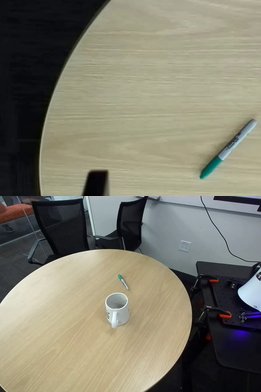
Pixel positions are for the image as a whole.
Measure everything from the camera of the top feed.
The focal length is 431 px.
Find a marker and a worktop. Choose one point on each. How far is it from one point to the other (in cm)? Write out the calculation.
Marker: at (228, 149), depth ≈ 71.2 cm
Worktop: at (144, 72), depth ≈ 65.0 cm
Difference in the image plane ≈ 18.2 cm
Depth difference = 71.2 − 65.0 = 6.2 cm
Straight-line distance = √(difference in the image plane² + depth difference²) = √(18.2² + 6.2²) = 19.2 cm
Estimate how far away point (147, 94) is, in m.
0.667
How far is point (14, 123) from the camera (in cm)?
150.9
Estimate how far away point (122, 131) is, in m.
0.692
